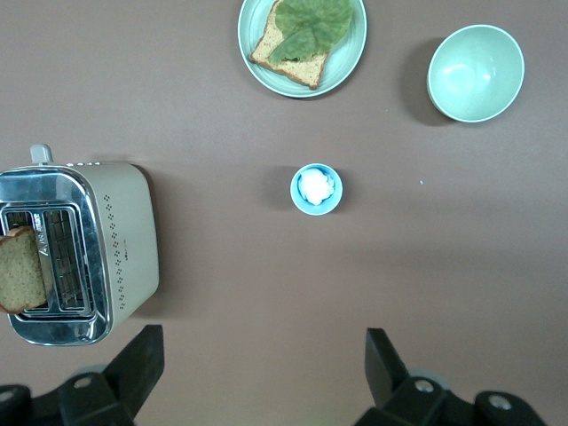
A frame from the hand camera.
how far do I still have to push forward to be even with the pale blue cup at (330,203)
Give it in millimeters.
382
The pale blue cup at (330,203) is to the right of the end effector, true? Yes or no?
Yes
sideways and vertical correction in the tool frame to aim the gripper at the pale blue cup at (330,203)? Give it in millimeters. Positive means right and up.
[78, 50]
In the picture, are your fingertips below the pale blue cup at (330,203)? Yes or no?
Yes
